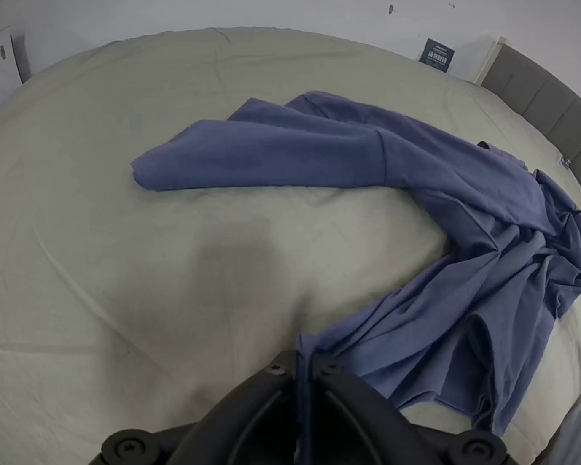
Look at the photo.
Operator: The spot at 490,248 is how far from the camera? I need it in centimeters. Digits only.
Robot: 15.3
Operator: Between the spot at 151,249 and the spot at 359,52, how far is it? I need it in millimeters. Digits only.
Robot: 677
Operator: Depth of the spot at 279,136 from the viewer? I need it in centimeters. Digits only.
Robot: 17.2
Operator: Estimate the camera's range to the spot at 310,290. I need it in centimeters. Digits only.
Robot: 13.6
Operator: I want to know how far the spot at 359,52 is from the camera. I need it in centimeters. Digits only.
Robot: 51.1
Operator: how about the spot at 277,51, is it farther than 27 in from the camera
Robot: No.
